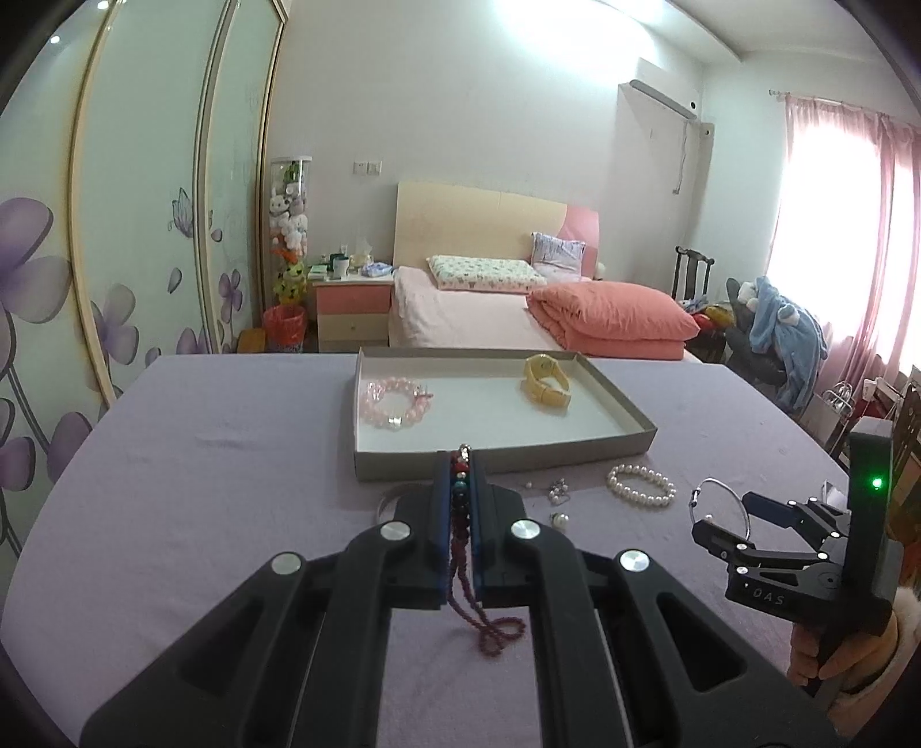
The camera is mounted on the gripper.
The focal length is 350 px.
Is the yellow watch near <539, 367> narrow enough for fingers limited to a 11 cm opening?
yep
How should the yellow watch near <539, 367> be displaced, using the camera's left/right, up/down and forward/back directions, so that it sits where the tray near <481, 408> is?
left: 8.4 cm, down: 5.1 cm and back: 6.1 cm
